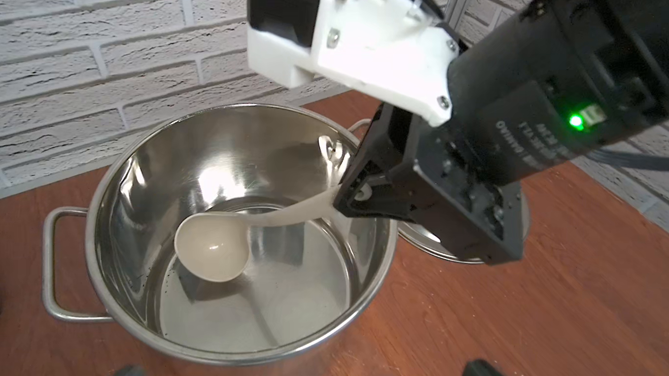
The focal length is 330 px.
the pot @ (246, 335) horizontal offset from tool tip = Left by 6.8 cm.
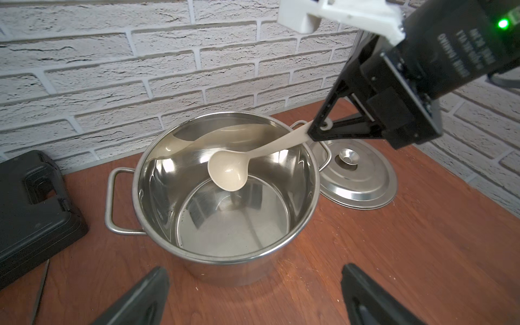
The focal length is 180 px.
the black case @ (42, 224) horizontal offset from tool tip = Left by 35.9 cm.
